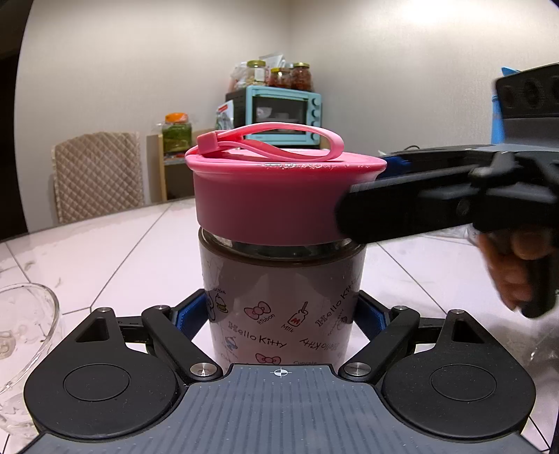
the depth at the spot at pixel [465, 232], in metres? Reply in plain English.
In this image, the depth of the spot at pixel [465, 232] is roughly 0.381 m.
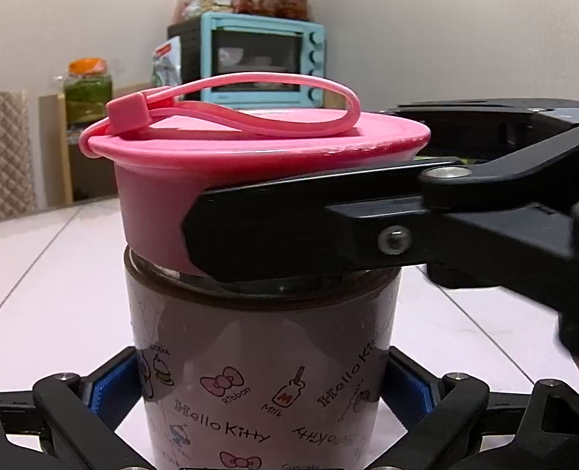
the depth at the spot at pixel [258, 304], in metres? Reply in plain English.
In this image, the depth of the spot at pixel [258, 304] is roughly 0.090 m.
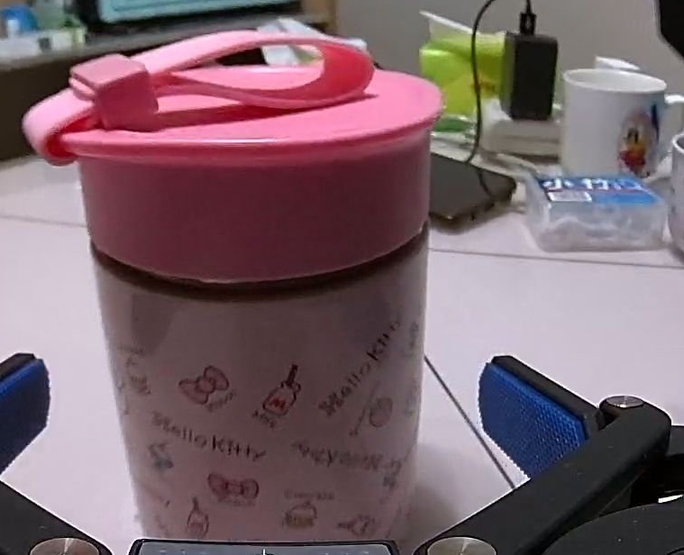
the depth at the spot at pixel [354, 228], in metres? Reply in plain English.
In this image, the depth of the spot at pixel [354, 228] is roughly 0.130 m.
